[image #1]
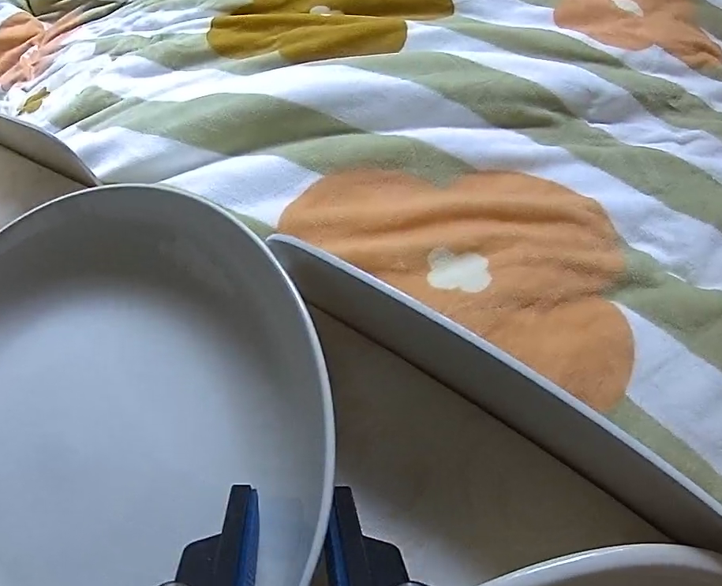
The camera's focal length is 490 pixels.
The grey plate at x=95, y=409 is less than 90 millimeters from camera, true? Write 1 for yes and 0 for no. 0
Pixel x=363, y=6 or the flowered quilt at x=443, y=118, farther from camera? pixel x=363, y=6
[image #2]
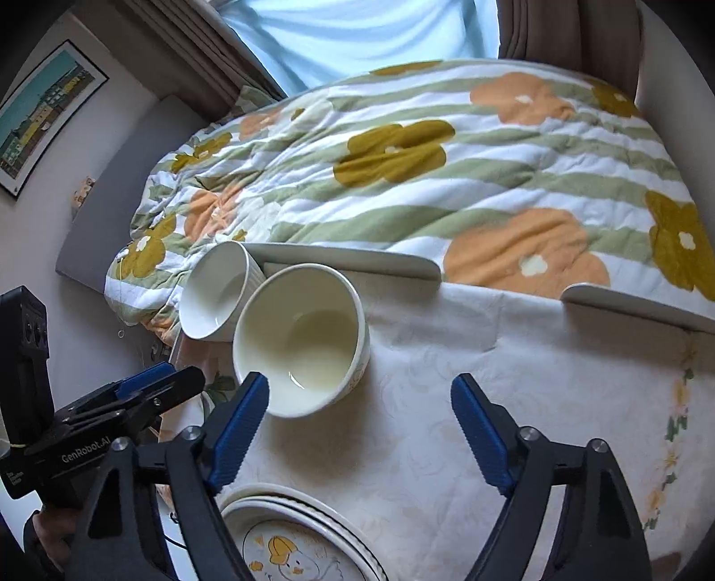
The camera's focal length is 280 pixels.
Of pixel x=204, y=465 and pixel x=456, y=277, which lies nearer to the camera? pixel x=204, y=465
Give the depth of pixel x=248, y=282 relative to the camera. about 227 millimeters
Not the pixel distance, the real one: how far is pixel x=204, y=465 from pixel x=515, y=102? about 815 millimeters
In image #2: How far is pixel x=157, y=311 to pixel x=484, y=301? about 840 millimeters
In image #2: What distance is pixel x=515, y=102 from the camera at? about 465 millimeters
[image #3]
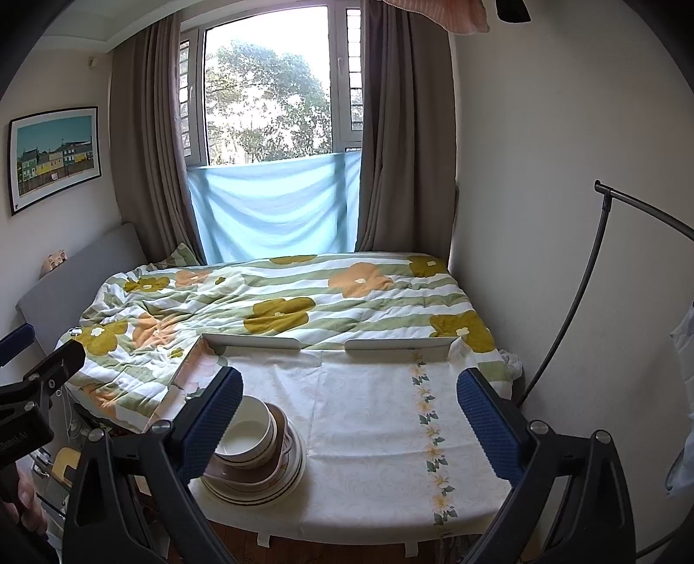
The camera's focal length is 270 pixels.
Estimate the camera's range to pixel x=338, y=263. about 1327 millimeters
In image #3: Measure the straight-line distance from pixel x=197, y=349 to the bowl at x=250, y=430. about 299 millimeters
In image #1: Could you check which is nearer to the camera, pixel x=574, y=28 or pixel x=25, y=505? pixel x=25, y=505
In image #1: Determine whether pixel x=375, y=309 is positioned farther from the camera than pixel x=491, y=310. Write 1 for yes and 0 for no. 0
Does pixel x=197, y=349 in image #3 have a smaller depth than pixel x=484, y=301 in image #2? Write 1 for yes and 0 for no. 0
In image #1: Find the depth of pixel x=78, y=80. about 552 millimeters
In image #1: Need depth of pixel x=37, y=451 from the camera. about 133 millimeters
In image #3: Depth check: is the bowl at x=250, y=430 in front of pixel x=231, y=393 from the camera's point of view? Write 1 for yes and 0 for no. 0
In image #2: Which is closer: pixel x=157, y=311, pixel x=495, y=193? pixel x=495, y=193
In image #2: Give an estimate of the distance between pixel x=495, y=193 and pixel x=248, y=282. about 425 millimeters
